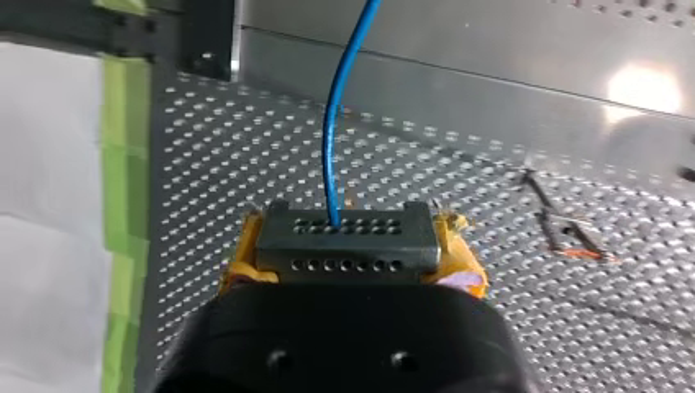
Tell me: pixel (548,305) or pixel (602,82), which is nearer the camera? pixel (602,82)
Tell me: pixel (243,125) or pixel (35,239), which is nearer the camera? pixel (243,125)
What is the depth value of pixel (131,195), in m? Roughly is fine. 0.57 m
Pixel (131,195) to pixel (243,125), how far, in m? Roughly is fine. 0.17 m
